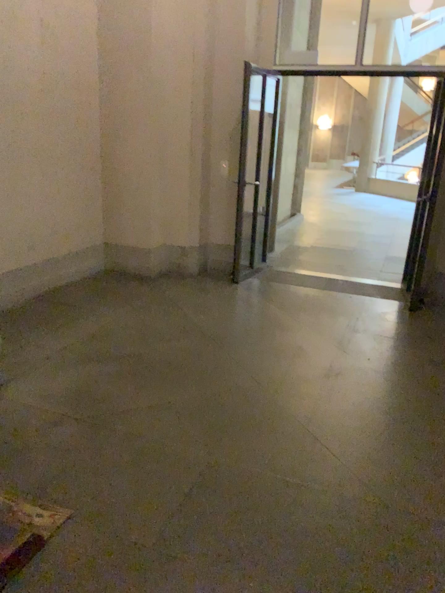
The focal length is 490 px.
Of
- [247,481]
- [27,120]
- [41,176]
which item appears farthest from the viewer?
[41,176]

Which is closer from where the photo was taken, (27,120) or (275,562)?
(275,562)

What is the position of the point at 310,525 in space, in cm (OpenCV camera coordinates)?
(35, 93, 199)

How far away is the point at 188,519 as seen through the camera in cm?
199

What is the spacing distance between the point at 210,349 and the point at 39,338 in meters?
1.25

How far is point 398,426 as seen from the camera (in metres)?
2.71

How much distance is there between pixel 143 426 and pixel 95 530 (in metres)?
0.72

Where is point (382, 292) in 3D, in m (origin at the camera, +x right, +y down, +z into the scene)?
(1.61, -0.03, 5.00)

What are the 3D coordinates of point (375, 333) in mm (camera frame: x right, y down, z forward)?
(1221, 312, 3971)

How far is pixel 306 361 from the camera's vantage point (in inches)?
135

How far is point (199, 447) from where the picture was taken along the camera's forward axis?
8.03ft

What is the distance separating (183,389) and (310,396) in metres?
0.77

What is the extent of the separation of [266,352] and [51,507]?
74.6 inches

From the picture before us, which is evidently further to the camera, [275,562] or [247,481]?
[247,481]

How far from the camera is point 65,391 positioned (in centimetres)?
288

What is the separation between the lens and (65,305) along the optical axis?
4.24 metres

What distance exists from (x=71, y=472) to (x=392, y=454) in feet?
5.05

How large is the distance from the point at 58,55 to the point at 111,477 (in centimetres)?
370

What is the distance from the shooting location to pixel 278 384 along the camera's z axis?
3.10m

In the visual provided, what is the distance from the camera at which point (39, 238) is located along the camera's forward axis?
4.29 meters

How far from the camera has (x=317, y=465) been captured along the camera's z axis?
2.36 m

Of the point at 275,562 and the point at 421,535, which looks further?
the point at 421,535

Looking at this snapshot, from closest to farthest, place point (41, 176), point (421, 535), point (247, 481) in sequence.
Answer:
point (421, 535) → point (247, 481) → point (41, 176)
